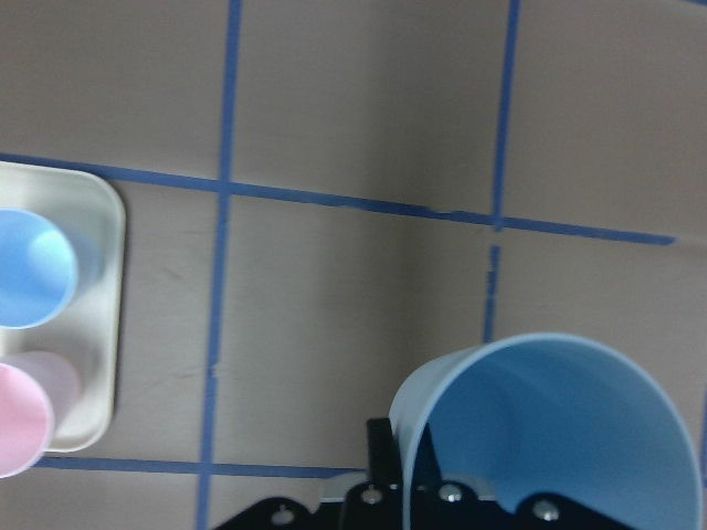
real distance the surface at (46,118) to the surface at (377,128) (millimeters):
259
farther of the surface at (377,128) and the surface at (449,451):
surface at (377,128)
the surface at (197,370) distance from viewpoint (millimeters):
430
